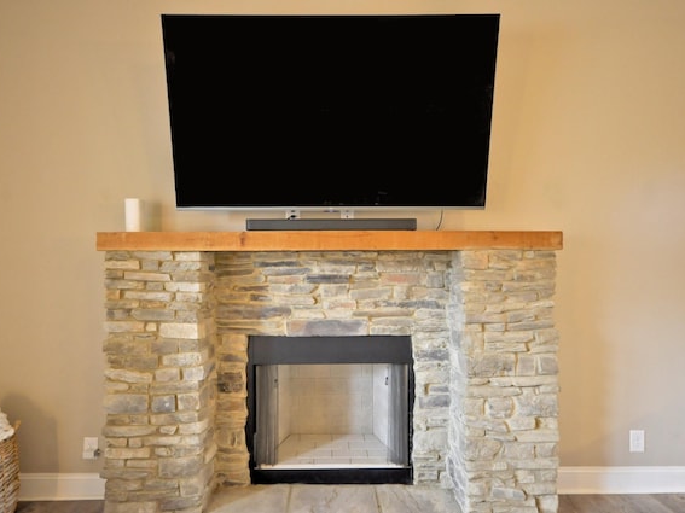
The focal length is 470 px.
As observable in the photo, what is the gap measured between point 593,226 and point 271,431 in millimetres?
1981

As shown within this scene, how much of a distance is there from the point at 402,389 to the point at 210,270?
1142mm

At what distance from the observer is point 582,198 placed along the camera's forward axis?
2464 millimetres

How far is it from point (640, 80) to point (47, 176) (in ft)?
10.0

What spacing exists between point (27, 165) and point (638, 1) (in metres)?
3.20

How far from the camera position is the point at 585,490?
8.20 ft

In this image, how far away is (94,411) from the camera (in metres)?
2.41

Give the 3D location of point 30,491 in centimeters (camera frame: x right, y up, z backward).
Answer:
(-159, -120, -238)

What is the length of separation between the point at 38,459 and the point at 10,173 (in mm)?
1470

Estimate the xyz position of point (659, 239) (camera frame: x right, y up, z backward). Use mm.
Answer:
(1638, 87, -2500)

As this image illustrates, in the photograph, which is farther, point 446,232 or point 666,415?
point 666,415

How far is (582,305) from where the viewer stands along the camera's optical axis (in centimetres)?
249

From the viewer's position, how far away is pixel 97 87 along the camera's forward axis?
2352 millimetres

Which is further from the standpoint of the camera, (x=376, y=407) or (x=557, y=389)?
(x=376, y=407)

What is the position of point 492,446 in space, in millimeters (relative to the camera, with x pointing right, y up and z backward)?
(668, -848, -2136)

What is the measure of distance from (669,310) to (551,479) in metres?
1.11

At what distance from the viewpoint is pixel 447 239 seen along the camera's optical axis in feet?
6.89

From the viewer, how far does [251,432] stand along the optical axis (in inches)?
95.5

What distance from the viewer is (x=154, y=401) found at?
2.08 metres

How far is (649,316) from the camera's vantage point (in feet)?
8.24
